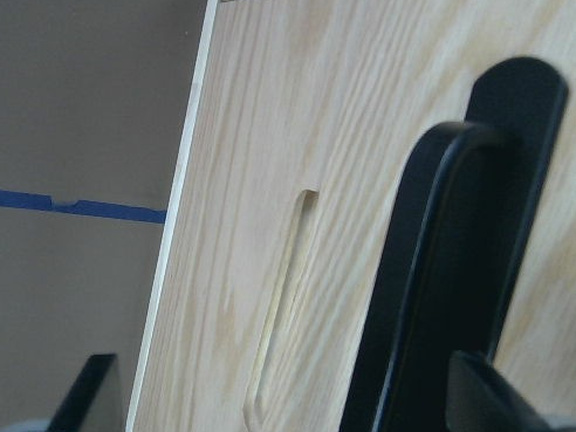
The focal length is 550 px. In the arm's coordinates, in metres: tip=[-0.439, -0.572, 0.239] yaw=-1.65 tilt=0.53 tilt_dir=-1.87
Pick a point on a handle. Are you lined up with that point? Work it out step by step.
Handle: pixel (470, 190)
Where the gripper would land: (90, 202)
Gap right in the picture ≈ 0.044 m
Gap up in the picture ≈ 0.051 m
Picture right, in the arm's axes = (cos(yaw), sin(yaw)) = (cos(-1.65), sin(-1.65)) = (-0.079, -0.997)
Picture up, in the arm's axes = (-sin(yaw), cos(yaw)) = (0.997, -0.079)
Move = gap right × picture right + gap up × picture up = 0.044 × (-0.079, -0.997) + 0.051 × (0.997, -0.079) = (0.047, -0.048) m
Goal = tip + move = (-0.439, -0.572) + (0.047, -0.048) = (-0.392, -0.620) m
Length of the move = √(0.047² + (-0.048)²) = 0.067 m
Lined up (within 0.02 m)? 0.067 ≥ 0.02, so no
